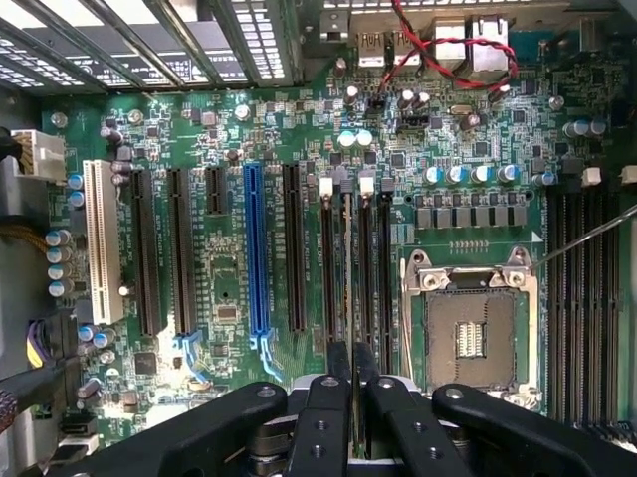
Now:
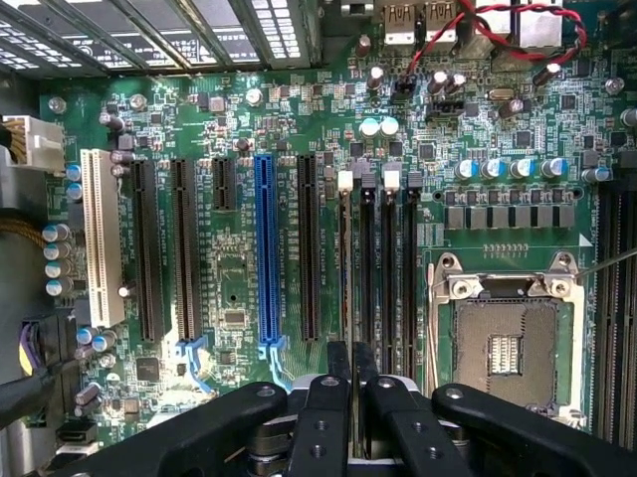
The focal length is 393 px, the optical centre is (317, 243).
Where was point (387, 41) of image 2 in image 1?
[361, 63]
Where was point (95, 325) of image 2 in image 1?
[96, 322]
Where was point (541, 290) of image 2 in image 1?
[501, 281]
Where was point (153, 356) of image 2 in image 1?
[151, 351]
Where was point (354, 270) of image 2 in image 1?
[335, 267]
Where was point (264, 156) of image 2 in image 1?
[252, 165]
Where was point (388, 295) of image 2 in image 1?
[366, 289]
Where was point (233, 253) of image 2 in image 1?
[225, 254]
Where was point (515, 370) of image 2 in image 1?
[479, 353]
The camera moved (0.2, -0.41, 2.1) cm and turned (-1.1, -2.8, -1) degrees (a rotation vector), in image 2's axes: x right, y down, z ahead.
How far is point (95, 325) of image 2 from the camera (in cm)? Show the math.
In image 1: (96, 322)
Lens distortion: small
With the camera's turn undone = (96, 322) rotated by (1.1, 2.8, 1) degrees = (120, 309)
Parallax in x = 120 - 95 = 25 px
Pixels from centre = 120 - 317 = -197 px
Depth = (focal length * move right - pixels from centre * move ahead) / parallax = (393 * 0.2 - (-197) * 2.1) / 25 = (78.6 - (-413.7)) / 25 = 492.3 / 25 = 19.7 cm
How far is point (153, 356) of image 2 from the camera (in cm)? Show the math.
In image 1: (151, 351)
Lens distortion: small
With the camera's turn undone = (151, 351) rotated by (1.1, 2.8, 1) degrees = (172, 338)
Parallax in x = 172 - 153 = 19 px
Pixels from centre = 172 - 317 = -145 px
Depth = (focal length * move right - pixels from centre * move ahead) / parallax = (393 * 0.2 - (-145) * 2.1) / 19 = (78.6 - (-304.5)) / 19 = 383.1 / 19 = 20.2 cm
